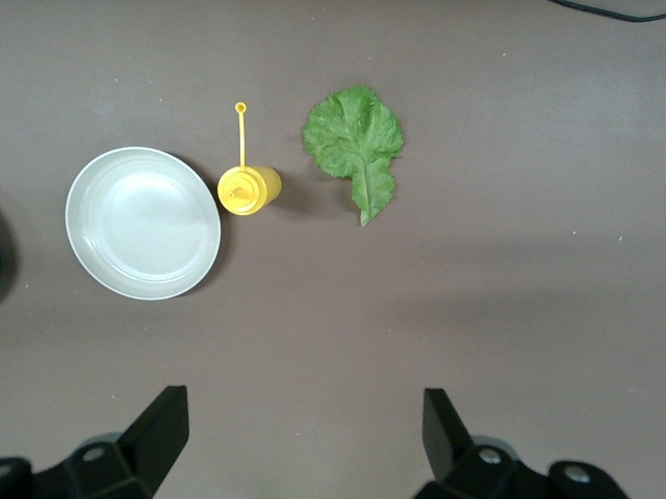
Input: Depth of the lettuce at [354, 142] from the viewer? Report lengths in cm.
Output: That's 50.4 cm.
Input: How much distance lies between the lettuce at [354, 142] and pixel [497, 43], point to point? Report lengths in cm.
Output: They're about 21.4 cm apart.
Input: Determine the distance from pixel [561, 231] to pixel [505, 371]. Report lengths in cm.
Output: Approximately 21.4 cm.
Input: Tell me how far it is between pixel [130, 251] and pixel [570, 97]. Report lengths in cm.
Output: My estimate is 60.5 cm.
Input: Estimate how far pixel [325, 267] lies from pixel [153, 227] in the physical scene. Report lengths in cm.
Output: Just about 23.4 cm.
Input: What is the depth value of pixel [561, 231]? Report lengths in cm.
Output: It's about 53.9 cm away.
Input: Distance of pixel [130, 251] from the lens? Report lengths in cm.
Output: Pixel [130, 251] sits about 53.6 cm away.
